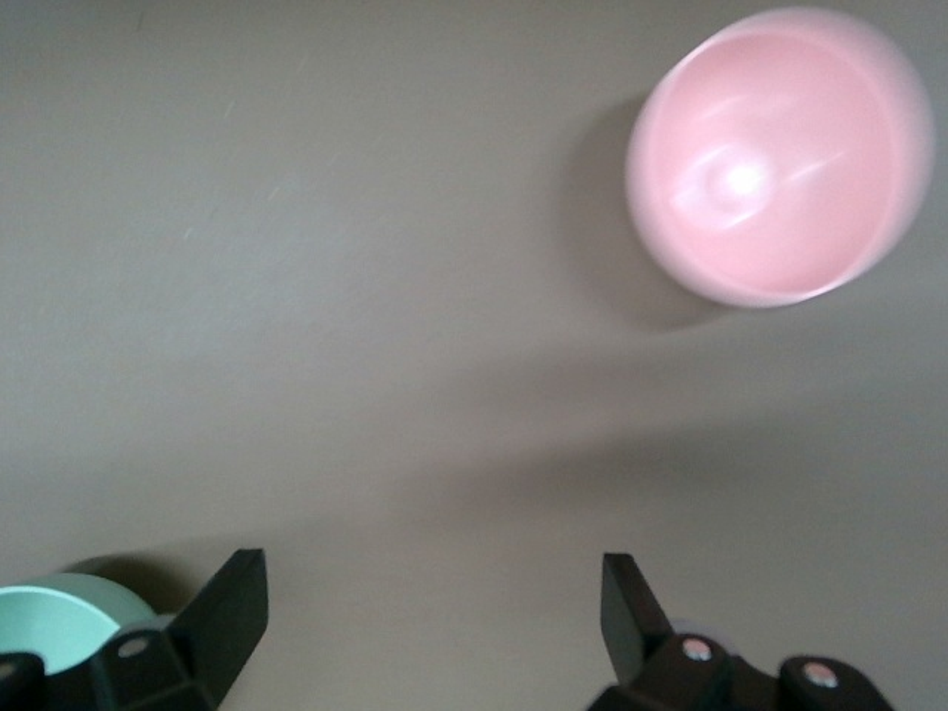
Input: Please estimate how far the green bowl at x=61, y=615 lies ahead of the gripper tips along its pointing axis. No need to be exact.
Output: 0.17 metres along the approach axis.
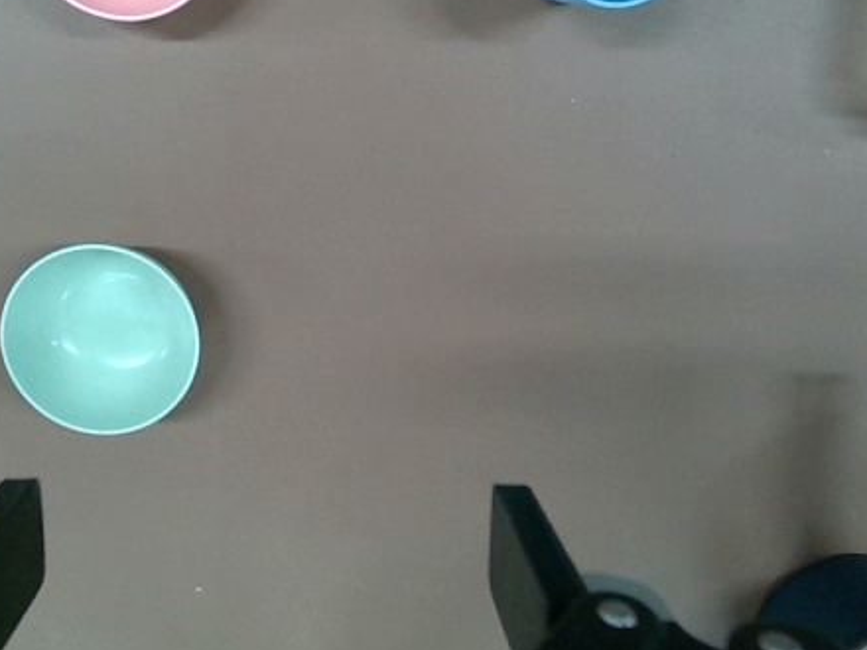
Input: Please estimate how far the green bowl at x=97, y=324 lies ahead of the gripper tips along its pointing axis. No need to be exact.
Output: 0.40 metres along the approach axis.
